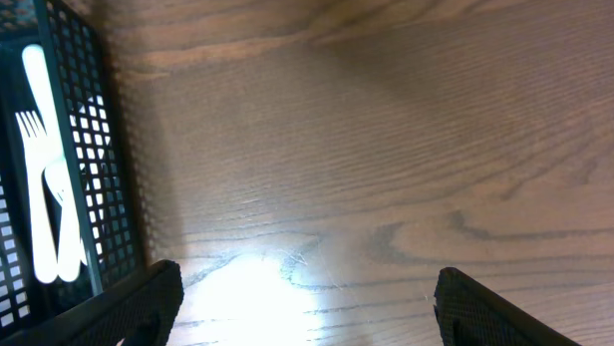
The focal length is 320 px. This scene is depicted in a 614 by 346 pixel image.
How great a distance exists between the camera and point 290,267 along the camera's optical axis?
30.9 centimetres

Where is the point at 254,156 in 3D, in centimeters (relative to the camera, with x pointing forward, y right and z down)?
(30.6, -4.9, -1.6)

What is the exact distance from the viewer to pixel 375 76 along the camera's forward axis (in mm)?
302

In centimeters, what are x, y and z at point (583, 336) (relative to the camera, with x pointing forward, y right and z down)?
(30.8, 26.4, 15.6)

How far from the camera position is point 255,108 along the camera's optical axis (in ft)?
0.997

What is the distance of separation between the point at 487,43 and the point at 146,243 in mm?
375

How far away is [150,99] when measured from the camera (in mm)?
305

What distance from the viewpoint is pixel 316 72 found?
0.302m

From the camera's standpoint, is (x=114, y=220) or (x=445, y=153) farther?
(x=445, y=153)

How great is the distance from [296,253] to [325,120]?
0.129 metres

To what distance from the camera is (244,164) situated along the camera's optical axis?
0.306m

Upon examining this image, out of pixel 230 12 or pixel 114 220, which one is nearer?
pixel 114 220

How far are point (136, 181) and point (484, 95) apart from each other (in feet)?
1.116

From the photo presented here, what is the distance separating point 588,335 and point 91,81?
510 mm

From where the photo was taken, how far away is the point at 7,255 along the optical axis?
282mm

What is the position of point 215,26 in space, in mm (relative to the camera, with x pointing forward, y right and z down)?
(302, -86, -138)

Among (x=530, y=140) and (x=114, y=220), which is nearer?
(x=114, y=220)

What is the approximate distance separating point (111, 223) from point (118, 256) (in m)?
0.028

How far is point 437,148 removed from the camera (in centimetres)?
30.3

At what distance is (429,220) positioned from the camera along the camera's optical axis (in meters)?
0.306

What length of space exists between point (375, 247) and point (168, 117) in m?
0.232
